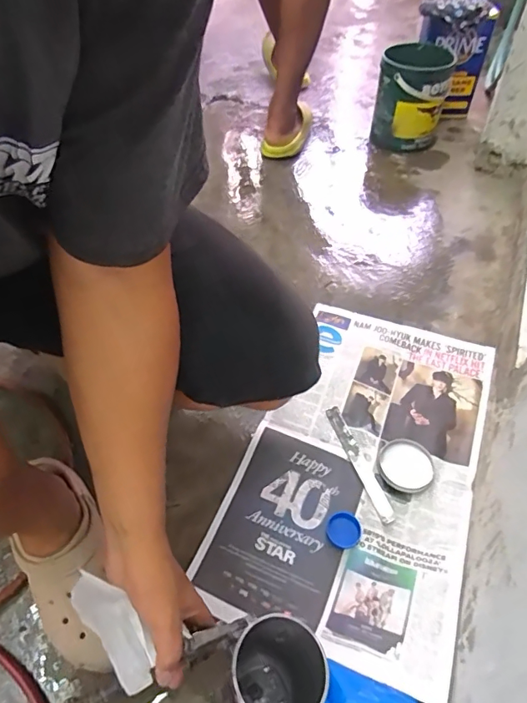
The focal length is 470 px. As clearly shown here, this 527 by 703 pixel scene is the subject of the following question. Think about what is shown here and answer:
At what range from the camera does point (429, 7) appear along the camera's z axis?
119.4 centimetres

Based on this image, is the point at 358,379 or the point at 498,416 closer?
the point at 498,416

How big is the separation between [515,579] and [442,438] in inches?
12.21

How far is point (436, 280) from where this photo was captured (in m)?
0.926

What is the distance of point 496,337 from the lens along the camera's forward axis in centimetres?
80.5

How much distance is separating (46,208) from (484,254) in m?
0.900

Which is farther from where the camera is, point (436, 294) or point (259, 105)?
point (259, 105)

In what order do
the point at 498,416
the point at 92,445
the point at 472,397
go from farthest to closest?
the point at 472,397, the point at 498,416, the point at 92,445

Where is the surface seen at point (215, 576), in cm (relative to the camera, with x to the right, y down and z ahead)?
(-6.1, 28.7, 59.4)

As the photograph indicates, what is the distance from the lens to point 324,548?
60.9cm

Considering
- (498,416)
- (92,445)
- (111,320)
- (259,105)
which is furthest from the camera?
(259,105)

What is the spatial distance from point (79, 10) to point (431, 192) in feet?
3.599

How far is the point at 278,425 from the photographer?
0.718 meters

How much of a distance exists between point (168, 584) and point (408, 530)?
0.343m

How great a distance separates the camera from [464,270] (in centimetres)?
95.3

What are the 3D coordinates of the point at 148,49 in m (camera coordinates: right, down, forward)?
(-0.056, -0.146, 0.225)

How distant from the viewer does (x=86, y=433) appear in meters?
0.401

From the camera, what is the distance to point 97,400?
1.250 feet

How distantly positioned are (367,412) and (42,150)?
0.590m

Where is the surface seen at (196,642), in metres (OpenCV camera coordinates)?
(-0.064, 0.277, 0.444)

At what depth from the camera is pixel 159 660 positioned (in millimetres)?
422

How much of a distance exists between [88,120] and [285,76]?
3.428 feet

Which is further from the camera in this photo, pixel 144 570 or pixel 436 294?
pixel 436 294
